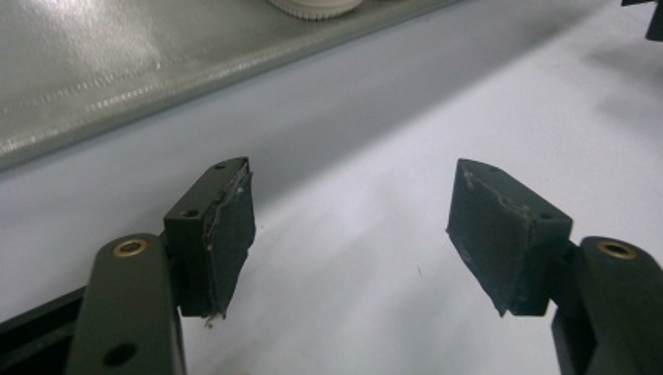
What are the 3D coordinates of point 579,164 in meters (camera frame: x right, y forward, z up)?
(0.129, 0.174, 0.011)

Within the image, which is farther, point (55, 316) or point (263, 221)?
point (263, 221)

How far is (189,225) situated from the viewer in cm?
6.8

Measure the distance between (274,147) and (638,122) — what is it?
0.736 feet

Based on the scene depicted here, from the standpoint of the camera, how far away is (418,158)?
0.15 metres

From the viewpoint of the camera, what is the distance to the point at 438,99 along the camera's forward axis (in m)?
0.18

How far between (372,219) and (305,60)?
98 millimetres

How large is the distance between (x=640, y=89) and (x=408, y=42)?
0.544ft

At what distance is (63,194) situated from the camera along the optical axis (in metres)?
0.12

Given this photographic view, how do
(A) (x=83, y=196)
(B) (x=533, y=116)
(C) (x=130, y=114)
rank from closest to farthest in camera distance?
(A) (x=83, y=196) < (C) (x=130, y=114) < (B) (x=533, y=116)

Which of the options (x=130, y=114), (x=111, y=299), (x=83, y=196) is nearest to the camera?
(x=111, y=299)

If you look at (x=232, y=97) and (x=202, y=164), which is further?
(x=232, y=97)

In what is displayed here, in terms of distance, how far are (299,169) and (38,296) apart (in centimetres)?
9.2

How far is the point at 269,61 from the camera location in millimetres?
170

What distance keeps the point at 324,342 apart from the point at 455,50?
19.2 centimetres

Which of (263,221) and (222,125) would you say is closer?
(263,221)

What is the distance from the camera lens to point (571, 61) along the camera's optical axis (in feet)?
0.77

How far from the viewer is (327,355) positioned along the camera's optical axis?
102 millimetres

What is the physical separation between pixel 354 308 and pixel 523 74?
190mm

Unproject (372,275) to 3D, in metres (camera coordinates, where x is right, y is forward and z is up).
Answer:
(0.015, 0.119, -0.031)

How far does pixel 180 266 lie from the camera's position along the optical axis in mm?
71

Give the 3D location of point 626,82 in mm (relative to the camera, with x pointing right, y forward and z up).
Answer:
(205, 233, 73)

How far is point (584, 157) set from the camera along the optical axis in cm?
17.8
